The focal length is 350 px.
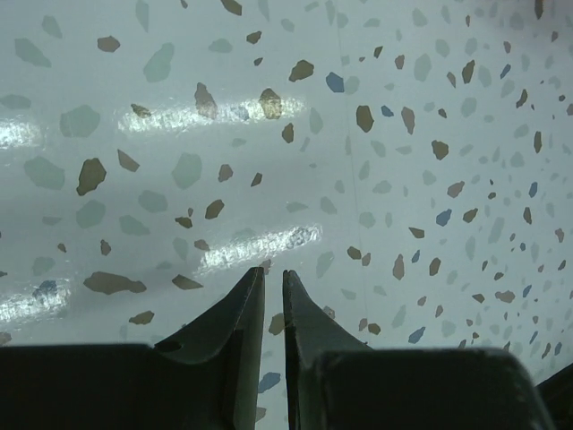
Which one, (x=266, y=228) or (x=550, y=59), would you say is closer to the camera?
(x=266, y=228)

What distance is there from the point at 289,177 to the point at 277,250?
48 millimetres

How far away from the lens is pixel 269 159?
0.22 m

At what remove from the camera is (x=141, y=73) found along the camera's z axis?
18.5cm

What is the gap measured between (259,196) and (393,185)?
0.353ft

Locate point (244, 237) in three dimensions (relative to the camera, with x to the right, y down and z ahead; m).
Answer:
(-0.030, 0.013, 0.221)

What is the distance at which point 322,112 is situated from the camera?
232 millimetres

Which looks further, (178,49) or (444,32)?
(444,32)

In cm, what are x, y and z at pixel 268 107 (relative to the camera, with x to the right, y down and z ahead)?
(-1.5, -6.9, 21.7)

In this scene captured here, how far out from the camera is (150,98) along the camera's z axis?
7.43 inches

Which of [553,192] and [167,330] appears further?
[553,192]

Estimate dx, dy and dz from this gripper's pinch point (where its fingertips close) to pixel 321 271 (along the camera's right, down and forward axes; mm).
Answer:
(29, 14, 100)

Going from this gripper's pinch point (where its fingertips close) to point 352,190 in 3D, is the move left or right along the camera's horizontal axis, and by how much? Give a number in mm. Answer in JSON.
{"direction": "right", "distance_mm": 51}

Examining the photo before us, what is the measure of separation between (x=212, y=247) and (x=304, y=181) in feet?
0.24

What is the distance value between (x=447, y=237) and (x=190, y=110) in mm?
228

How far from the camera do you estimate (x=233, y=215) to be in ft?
0.71

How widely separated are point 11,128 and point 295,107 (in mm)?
151

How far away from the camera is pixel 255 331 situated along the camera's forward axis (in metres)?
0.11

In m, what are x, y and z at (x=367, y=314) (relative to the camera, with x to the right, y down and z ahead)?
(0.058, 0.075, 0.271)

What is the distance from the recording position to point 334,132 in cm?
23.8

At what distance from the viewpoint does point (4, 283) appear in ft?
0.56

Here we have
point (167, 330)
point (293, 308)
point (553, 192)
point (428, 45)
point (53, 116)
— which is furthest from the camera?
point (553, 192)

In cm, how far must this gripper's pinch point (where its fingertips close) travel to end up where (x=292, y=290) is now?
3.7

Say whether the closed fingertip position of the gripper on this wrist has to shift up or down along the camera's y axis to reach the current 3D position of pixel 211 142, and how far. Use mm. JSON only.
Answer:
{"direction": "up", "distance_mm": 68}

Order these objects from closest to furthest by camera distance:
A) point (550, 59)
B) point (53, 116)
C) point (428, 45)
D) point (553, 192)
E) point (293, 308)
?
1. point (293, 308)
2. point (53, 116)
3. point (428, 45)
4. point (550, 59)
5. point (553, 192)

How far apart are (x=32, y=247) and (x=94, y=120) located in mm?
72

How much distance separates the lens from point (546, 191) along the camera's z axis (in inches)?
13.64
